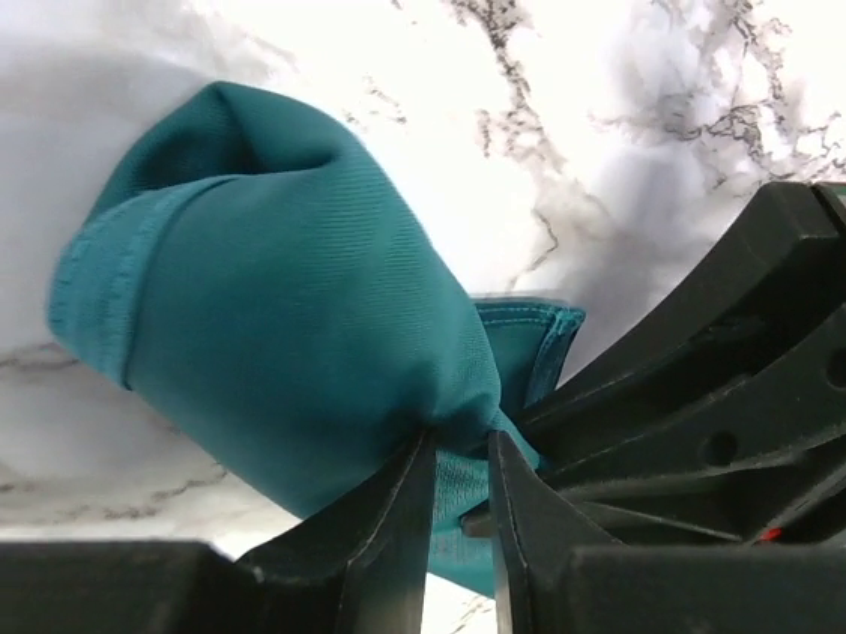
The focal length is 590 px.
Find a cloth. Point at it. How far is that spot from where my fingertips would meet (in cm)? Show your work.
Where the fingertips would meet: at (459, 442), depth ≈ 14.9 cm
Cloth: at (248, 278), depth ≈ 9.8 cm
Forward = object depth - fingertip depth = 9.8 - 14.9 = -5.1 cm
Right of the fingertips ≈ -3.3 cm
Down from the fingertips ≈ -3.4 cm
Straight-line distance = √(forward² + right² + down²) = √((-5.1)² + (-3.3)² + (-3.4)²) = 7.0 cm
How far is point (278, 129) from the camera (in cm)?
10.1
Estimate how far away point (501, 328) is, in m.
0.175
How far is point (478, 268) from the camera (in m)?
0.160
